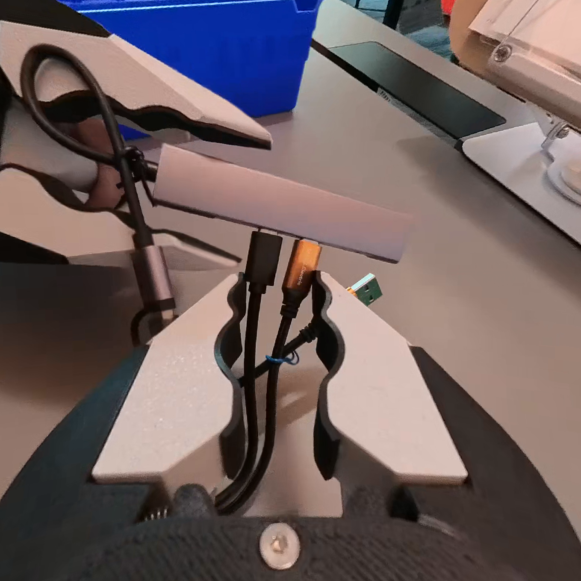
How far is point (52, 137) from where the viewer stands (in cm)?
12.3

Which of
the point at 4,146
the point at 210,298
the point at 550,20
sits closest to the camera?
the point at 210,298

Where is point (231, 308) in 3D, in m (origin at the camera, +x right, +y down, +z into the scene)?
(-0.019, 0.006, 0.108)

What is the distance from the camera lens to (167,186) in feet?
0.416

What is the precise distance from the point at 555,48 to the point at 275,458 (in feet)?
1.079

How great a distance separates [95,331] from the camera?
212mm

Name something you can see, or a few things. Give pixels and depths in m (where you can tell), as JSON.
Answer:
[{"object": "black plug", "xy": [262, 260], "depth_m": 0.138}, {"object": "orange plug", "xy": [300, 269], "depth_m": 0.142}, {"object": "document stand", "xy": [579, 29], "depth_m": 0.249}, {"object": "blue bin", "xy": [180, 7]}, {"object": "loose USB plug", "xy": [367, 289], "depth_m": 0.146}, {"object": "grey hub", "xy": [282, 206], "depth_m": 0.138}]

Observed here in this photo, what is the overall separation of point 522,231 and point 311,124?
0.238 meters

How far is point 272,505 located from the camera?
16.7 centimetres

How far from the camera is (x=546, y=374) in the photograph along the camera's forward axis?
232 millimetres

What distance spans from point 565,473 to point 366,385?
0.194 m

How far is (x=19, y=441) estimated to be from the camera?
6.67 inches

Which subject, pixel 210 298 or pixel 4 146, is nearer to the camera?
pixel 210 298

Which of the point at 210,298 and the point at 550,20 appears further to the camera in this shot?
the point at 550,20

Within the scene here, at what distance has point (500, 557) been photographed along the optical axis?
0.168ft

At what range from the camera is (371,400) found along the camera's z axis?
0.077 meters

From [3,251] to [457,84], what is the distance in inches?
22.30

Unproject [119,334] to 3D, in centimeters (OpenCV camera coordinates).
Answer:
(-10.9, 2.9, 21.3)
